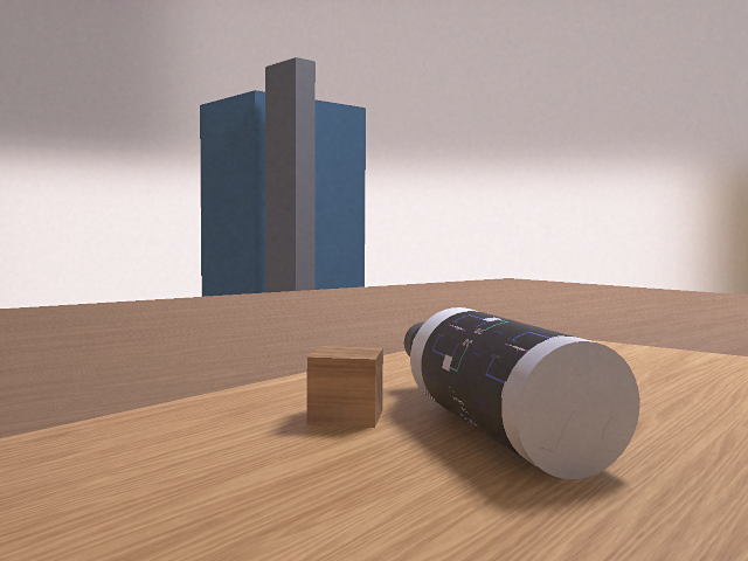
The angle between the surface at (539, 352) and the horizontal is 33°.
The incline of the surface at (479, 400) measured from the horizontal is 85°.
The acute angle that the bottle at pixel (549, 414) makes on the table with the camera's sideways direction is 74°.
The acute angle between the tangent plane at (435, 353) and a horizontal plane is 72°.
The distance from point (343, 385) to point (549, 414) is 13.3 cm.
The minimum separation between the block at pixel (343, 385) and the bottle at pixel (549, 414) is 1.8 cm.
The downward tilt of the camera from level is 4°.
